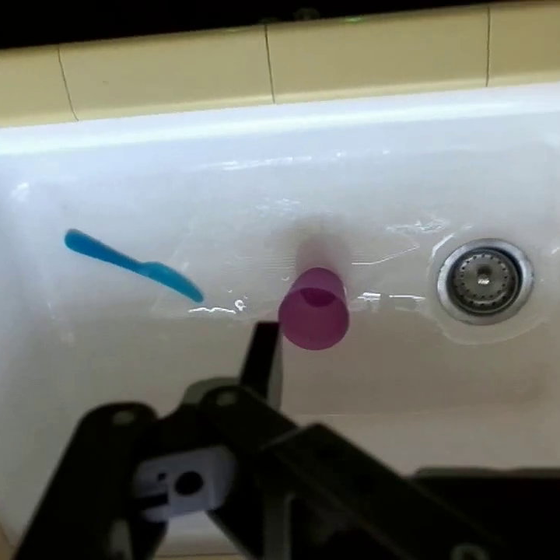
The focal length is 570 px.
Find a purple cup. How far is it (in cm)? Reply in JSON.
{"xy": [313, 314], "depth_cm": 65.5}
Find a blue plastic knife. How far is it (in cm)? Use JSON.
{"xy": [133, 264], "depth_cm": 68.3}
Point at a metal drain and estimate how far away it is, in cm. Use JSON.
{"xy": [484, 281], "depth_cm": 68.2}
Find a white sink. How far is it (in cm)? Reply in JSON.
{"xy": [413, 390], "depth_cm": 74.2}
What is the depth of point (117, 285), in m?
0.697
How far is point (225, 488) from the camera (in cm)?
11.7
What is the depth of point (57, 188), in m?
0.650
